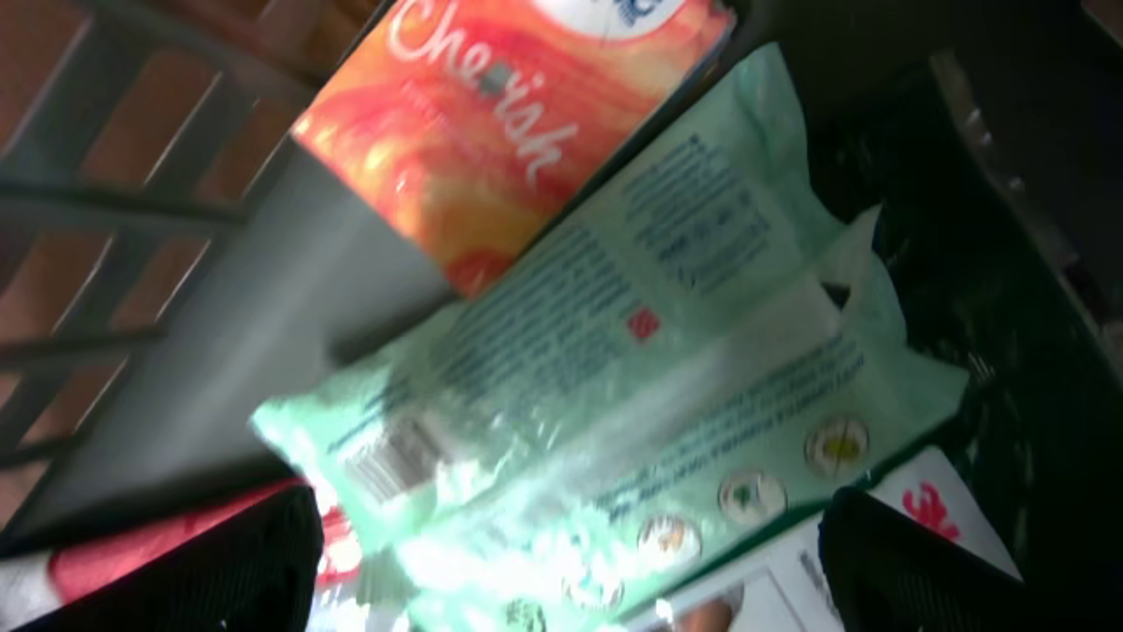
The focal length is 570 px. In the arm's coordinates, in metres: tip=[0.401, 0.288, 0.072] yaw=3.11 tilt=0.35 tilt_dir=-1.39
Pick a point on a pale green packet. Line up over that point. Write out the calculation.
Pale green packet: pixel (622, 313)
Where the gripper would land: (569, 474)
Offset right in the picture ≈ 0.010 m
Offset up in the picture ≈ 0.032 m
Picture right, in the arm's axes = (cos(yaw), sin(yaw)) = (cos(3.11), sin(3.11)) = (-1.000, 0.032)
Picture up, in the arm's axes = (-sin(yaw), cos(yaw)) = (-0.032, -1.000)
Move = offset right × picture right + offset up × picture up = 0.010 × (-1.000, 0.032) + 0.032 × (-0.032, -1.000) = (-0.011, -0.032) m
Goal = tip + move = (0.401, 0.288) + (-0.011, -0.032) = (0.390, 0.256) m
Length of the move = √((-0.011)² + (-0.032)²) = 0.034 m
Lined up before moving (within 0.02 m)? 0.034 ≥ 0.02, so no
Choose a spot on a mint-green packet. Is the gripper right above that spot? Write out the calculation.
Mint-green packet: pixel (676, 380)
Where the gripper would land: (569, 474)
Offset right in the picture ≈ 0.020 m
Offset up in the picture ≈ 0.020 m
Picture right, in the arm's axes = (cos(yaw), sin(yaw)) = (cos(3.11), sin(3.11)) = (-1.000, 0.032)
Picture up, in the arm's axes = (-sin(yaw), cos(yaw)) = (-0.032, -1.000)
Move = offset right × picture right + offset up × picture up = 0.020 × (-1.000, 0.032) + 0.020 × (-0.032, -1.000) = (-0.021, -0.019) m
Goal = tip + move = (0.401, 0.288) + (-0.021, -0.019) = (0.380, 0.269) m
Length of the move = √((-0.021)² + (-0.019)²) = 0.028 m
Lined up (within 0.02 m)? 0.028 ≥ 0.02, so no
